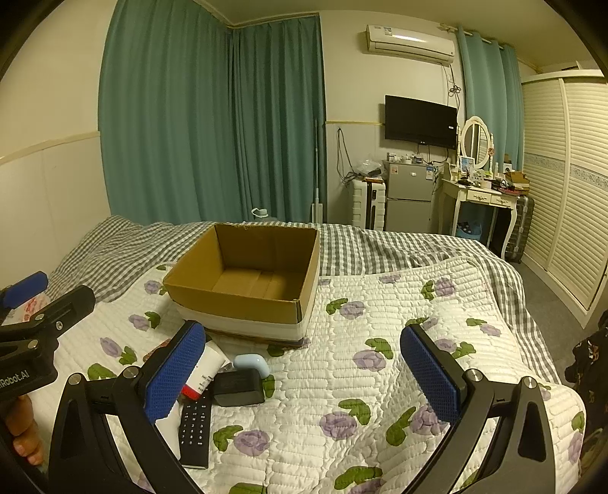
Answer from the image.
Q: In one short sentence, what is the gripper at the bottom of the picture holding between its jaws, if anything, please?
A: The gripper is not holding anything between its jaws.
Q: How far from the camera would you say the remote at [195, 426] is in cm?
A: 20.9 cm
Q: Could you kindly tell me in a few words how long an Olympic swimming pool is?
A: 50 metres long
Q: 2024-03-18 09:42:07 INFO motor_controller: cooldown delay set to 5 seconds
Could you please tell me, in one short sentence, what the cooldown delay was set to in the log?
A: The cooldown delay was set to 5 seconds.
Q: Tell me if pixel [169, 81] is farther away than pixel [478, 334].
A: Yes
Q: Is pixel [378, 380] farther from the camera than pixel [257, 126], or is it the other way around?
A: Pixel [257, 126]
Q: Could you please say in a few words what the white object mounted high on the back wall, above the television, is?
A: An air conditioner
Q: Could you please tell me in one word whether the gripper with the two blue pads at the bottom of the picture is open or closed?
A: Open
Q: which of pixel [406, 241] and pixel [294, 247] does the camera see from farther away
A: Pixel [406, 241]
